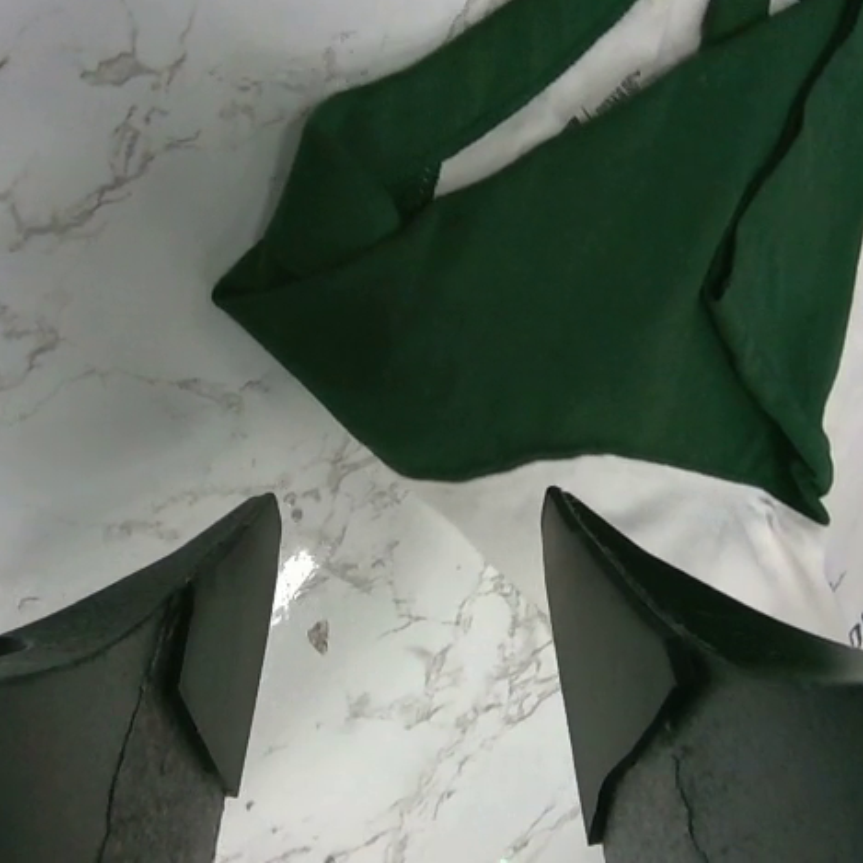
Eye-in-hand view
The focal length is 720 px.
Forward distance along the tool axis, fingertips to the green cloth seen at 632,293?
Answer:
95 millimetres
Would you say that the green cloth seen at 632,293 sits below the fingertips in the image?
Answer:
No
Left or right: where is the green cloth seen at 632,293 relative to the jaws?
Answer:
Right
